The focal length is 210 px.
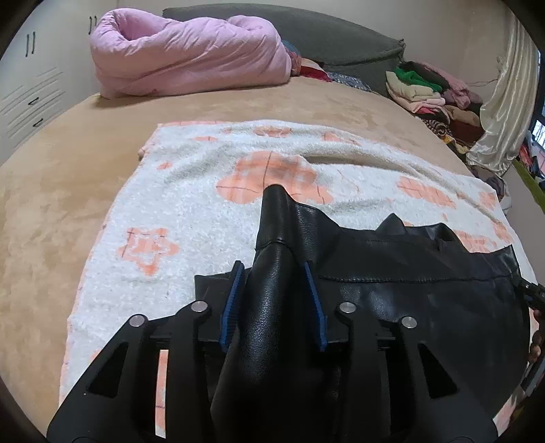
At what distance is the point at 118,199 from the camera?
213 millimetres

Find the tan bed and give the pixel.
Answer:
(51, 204)

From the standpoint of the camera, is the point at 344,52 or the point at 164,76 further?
the point at 344,52

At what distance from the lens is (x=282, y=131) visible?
13.85 inches

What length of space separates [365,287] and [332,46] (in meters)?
1.83

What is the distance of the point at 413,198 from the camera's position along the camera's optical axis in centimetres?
30.9

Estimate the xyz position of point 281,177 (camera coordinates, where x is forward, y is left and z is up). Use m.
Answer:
(0.260, -0.012, 0.051)

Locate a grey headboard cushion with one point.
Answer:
(341, 37)

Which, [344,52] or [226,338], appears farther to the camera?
[344,52]

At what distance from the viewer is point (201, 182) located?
0.809ft

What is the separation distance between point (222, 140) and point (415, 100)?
150.4 cm

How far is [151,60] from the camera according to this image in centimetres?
44.1

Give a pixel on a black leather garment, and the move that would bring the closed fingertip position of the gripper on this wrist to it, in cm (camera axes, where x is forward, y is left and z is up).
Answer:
(409,300), offset (-0.7, -10.2, -2.6)

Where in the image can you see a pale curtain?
(504,112)

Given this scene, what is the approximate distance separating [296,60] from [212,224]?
1.20 metres

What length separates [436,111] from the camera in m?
1.01

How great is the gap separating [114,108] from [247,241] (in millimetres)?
684

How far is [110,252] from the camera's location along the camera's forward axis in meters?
0.16

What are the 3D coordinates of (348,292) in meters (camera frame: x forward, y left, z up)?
(0.124, -0.050, -0.048)

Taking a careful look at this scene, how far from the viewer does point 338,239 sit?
0.15 metres

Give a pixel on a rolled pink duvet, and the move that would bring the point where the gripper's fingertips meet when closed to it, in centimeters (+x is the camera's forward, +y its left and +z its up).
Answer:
(184,61), offset (36.4, 27.9, 53.3)
